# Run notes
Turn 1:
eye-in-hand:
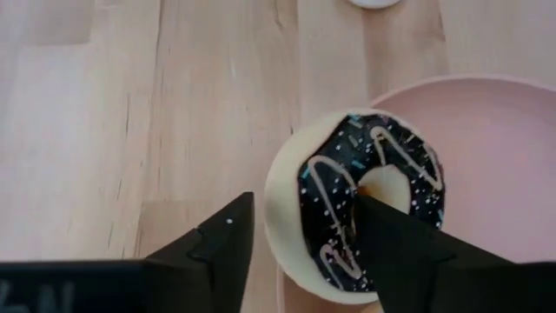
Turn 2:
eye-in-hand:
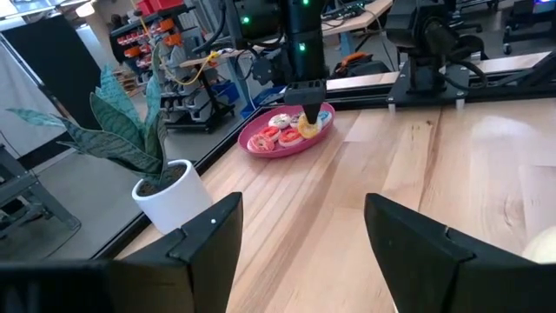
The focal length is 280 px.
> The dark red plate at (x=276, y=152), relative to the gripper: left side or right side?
Easy: left.
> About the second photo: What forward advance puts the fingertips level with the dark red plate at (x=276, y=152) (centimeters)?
Roughly 36.9 cm ahead of the tips.
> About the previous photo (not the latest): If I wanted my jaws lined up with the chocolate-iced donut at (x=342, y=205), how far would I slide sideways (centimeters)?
Should be 1.2 cm right.
